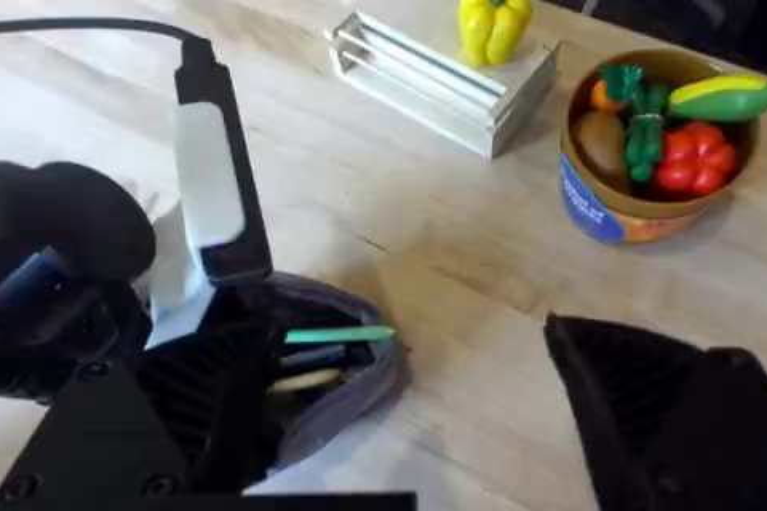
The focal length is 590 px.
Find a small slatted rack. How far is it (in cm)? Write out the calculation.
Position in the image: (435, 80)
Endpoints: (337, 72), (539, 102)
Apparent size = √((539 − 337)² + (102 − 72)²) = 204 px
Actual size ≈ 20.0 cm
Distance from the camera = focal length × actual size / apparent size = 590 × 20.0 / 204 = 57.8 cm
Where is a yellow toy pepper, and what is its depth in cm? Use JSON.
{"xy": [494, 27], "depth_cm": 46.6}
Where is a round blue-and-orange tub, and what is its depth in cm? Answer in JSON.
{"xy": [593, 208], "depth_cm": 45.0}
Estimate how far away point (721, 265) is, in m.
0.488
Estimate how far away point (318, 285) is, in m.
0.441
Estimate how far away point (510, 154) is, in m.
0.542
